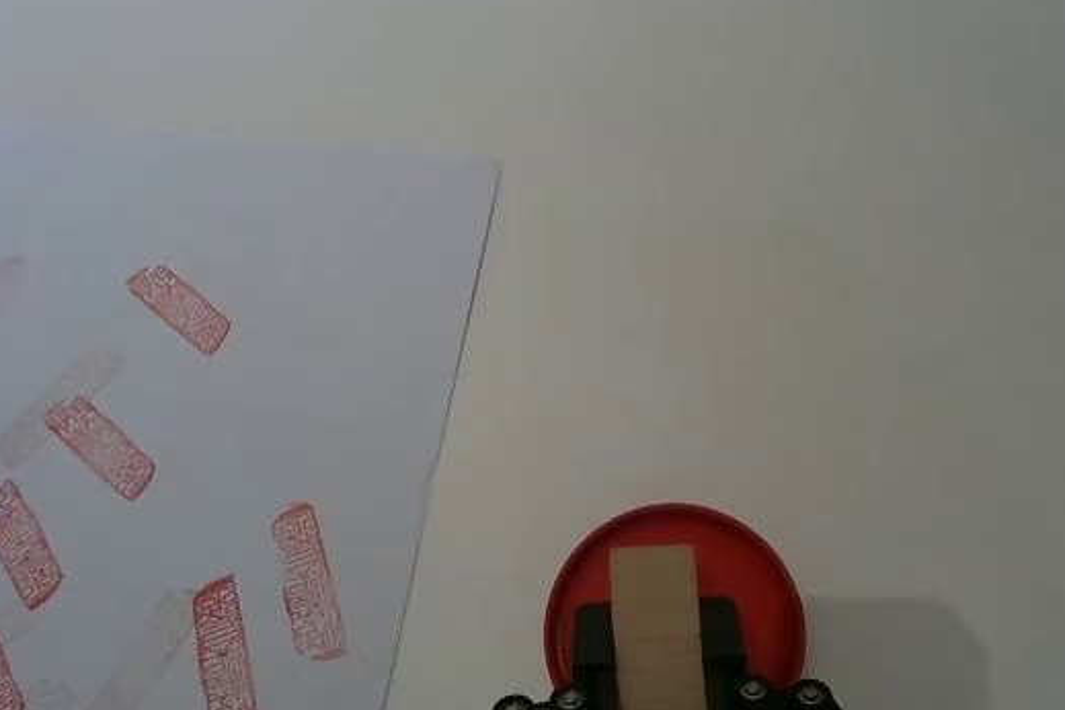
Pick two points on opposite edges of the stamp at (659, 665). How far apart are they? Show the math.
Physical size ~ 1.7 cm
Opposite edges: (617, 668), (703, 663)
Apparent size = sqrt((703 - 617)**2 + (668 - 663)**2) = 86 px
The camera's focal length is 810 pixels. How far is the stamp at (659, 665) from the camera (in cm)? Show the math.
Distance from the camera = focal length * physical size / apparent size = 810 * 1.7 / 86 = 16.0 cm
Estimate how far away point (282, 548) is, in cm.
21.6
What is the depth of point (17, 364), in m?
0.24
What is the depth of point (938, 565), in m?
0.21
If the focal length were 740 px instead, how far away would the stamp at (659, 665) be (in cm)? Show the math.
Distance from the camera = focal length * physical size / apparent size = 740 * 1.7 / 86 = 14.6 cm
